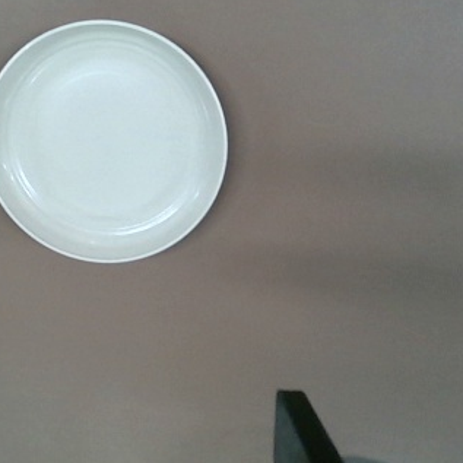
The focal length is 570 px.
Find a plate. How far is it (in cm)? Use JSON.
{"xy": [107, 143], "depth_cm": 47.2}
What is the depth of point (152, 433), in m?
0.567
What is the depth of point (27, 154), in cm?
47.8
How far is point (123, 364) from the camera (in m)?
0.544
